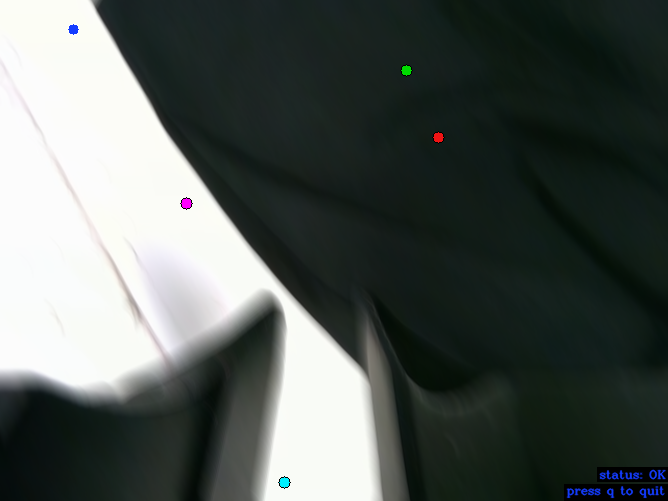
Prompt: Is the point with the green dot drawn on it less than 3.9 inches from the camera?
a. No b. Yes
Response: a

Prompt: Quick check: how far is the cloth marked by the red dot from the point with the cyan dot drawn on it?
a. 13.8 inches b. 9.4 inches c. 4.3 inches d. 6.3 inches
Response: b

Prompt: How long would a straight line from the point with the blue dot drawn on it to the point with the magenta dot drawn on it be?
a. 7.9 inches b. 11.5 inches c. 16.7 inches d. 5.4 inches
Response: d

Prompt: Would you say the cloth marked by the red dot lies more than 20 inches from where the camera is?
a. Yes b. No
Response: b

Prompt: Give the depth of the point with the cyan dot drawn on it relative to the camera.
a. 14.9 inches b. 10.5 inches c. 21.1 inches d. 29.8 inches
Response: b

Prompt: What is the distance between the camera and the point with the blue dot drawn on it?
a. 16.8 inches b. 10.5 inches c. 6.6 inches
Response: b

